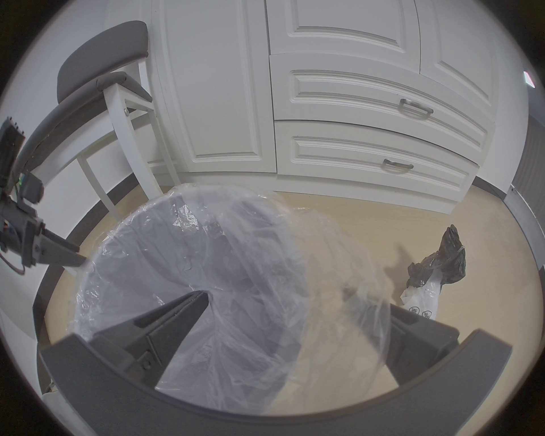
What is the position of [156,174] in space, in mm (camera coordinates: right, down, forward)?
(-630, -236, 654)

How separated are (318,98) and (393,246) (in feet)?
1.503

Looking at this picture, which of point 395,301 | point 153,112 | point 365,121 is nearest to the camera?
point 395,301

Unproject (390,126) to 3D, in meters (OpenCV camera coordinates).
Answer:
(0.324, -0.252, 0.297)

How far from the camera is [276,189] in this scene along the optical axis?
56.7 cm

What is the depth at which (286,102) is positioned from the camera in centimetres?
33.6

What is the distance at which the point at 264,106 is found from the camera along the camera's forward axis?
356 millimetres

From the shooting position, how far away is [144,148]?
53.6 cm

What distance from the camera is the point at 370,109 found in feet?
0.942

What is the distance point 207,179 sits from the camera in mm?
609

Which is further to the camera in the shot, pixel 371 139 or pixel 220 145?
pixel 220 145

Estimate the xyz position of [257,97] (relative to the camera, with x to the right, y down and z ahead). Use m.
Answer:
(-0.041, -0.338, 0.342)

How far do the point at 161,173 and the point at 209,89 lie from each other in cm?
49.6

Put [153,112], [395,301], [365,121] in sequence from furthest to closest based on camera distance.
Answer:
[153,112], [365,121], [395,301]

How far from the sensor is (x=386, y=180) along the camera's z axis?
0.413 meters

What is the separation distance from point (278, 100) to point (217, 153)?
0.290 metres

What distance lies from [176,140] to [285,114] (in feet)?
1.448

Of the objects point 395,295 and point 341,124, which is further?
point 341,124

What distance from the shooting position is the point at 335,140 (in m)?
0.381

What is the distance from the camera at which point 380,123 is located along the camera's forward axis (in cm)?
30.0

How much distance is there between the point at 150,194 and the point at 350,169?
20.83 inches

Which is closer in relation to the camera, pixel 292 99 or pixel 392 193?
pixel 292 99

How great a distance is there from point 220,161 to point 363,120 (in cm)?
48.7
